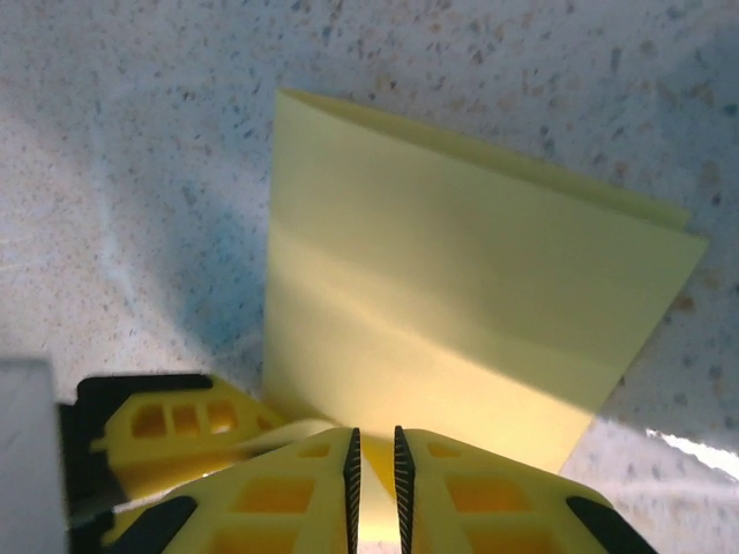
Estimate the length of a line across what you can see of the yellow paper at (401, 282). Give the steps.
Actual span ≈ 10.2 cm
Edges: (269, 246), (638, 349)
Span in the image = √((638 - 269)² + (349 - 246)²) = 383 px
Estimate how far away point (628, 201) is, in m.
0.082
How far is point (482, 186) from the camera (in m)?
0.096
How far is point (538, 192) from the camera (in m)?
0.090
